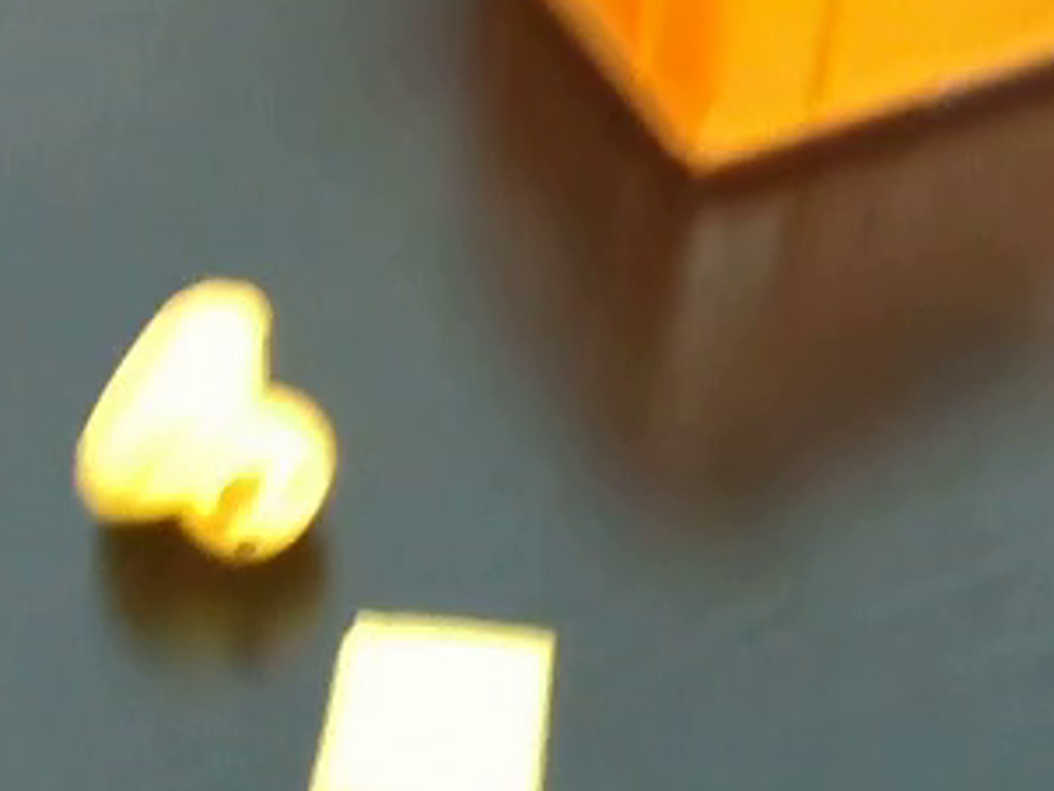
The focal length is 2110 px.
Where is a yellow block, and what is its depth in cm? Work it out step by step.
Pixel: (432, 736)
Endpoints: (315, 767), (542, 787)
Size in pixels = √((542 − 315)² + (787 − 767)²) = 228 px
Physical size ≈ 3.9 cm
Distance = focal length × physical size / size in pixels = 2110 × 3.9 / 228 = 36.1 cm
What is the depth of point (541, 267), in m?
0.514
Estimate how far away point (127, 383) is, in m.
0.432
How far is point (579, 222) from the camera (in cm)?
52.7
